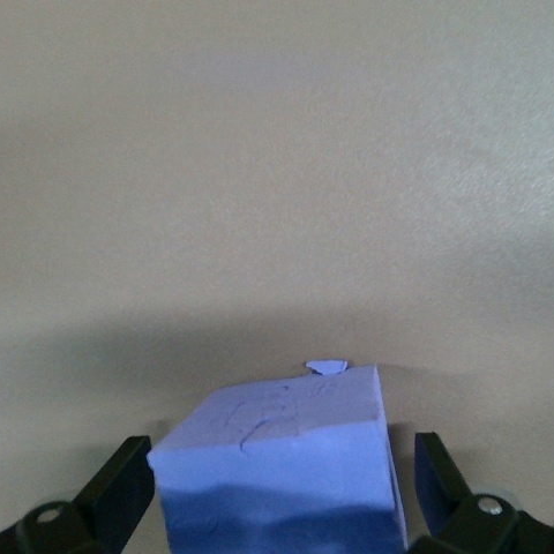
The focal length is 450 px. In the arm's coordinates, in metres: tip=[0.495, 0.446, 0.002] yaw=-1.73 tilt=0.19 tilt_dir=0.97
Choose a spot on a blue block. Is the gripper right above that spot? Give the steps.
Blue block: at (279, 466)
Spot straight below the gripper: (285, 441)
Offset right in the picture ~ 0.011 m
Offset up in the picture ~ 0.017 m (as if seen from straight overhead; perspective puts the point's pixel below the landing spot)
Picture right, in the arm's axes = (cos(yaw), sin(yaw)) = (cos(-1.73), sin(-1.73)) = (-0.159, -0.987)
Picture up, in the arm's axes = (-sin(yaw), cos(yaw)) = (0.987, -0.159)
Move = offset right * picture right + offset up * picture up = 0.011 * (-0.159, -0.987) + 0.017 * (0.987, -0.159) = (0.015, -0.014) m
New position = tip + move = (0.495, 0.446) + (0.015, -0.014) = (0.510, 0.432) m
Length of the move = sqrt(0.015**2 + (-0.014)**2) = 0.021 m
Lined up (within 0.02 m)? 0.021 >= 0.02, so no
